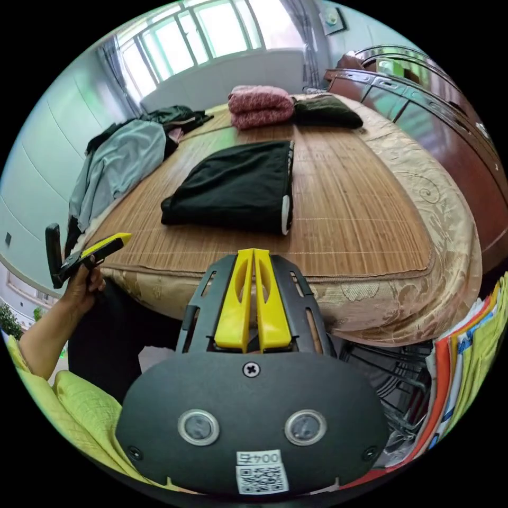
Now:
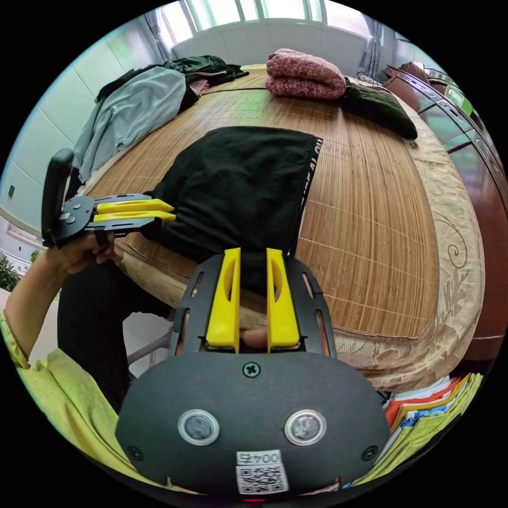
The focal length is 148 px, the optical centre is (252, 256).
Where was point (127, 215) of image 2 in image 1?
moved
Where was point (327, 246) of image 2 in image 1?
[312, 219]
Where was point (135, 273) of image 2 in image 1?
[150, 289]
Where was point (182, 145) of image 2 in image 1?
[176, 182]
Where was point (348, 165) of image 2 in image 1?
[311, 163]
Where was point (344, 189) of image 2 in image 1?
[312, 179]
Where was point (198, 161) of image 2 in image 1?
[195, 186]
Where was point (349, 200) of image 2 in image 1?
[319, 185]
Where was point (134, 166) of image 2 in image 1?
[134, 206]
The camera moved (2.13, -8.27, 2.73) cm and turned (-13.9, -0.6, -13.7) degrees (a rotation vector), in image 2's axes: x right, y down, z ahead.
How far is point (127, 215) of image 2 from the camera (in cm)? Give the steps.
In image 1: it moved, so can't triangulate
Estimated depth: about 17.6 cm
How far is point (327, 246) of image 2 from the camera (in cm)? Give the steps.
In image 1: (312, 219)
Lens distortion: too large to triangulate
Estimated depth: about 20.2 cm
